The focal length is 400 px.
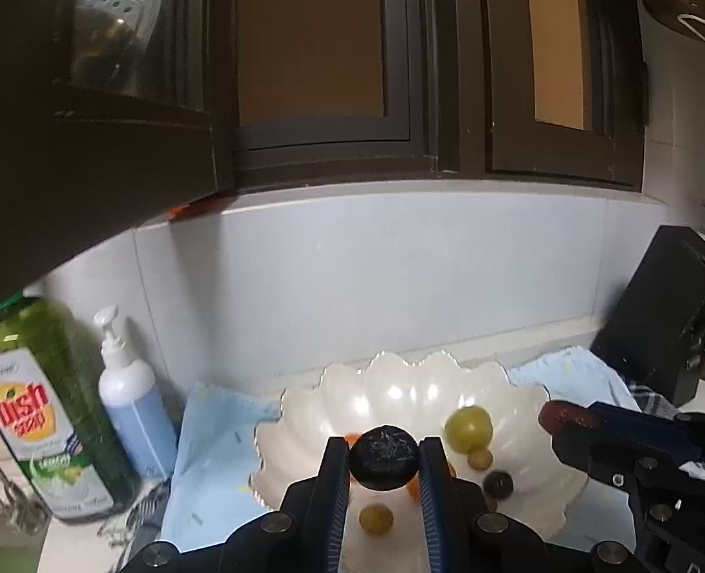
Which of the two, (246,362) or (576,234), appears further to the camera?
(576,234)

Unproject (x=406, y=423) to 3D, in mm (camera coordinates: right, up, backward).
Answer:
(57, -146, -404)

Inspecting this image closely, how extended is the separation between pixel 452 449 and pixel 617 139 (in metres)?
0.57

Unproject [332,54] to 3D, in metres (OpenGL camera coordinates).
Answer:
(-0.033, 0.320, -0.475)

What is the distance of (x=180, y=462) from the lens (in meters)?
0.35

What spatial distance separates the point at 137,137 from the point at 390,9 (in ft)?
1.47

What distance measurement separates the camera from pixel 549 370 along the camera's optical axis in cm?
46.5

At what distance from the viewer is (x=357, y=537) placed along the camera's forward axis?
27.0cm

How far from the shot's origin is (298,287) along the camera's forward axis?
1.314ft

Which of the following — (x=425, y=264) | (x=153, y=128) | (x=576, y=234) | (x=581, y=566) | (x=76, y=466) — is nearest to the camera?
(x=581, y=566)

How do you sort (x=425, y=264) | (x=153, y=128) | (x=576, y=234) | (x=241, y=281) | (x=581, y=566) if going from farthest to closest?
(x=576, y=234), (x=425, y=264), (x=241, y=281), (x=153, y=128), (x=581, y=566)

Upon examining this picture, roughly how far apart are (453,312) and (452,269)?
5.5 cm

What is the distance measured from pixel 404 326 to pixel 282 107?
326 millimetres

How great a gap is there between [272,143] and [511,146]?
313mm

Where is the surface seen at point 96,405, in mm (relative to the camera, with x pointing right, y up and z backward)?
(-237, -97, -295)

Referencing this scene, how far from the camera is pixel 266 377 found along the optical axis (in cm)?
42.2

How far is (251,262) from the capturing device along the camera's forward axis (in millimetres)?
379

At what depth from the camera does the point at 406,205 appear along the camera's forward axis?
0.40m

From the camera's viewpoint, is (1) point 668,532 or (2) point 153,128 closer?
(1) point 668,532

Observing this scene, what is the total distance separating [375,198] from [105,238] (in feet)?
0.92

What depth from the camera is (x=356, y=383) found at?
1.371ft

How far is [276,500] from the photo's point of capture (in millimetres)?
266
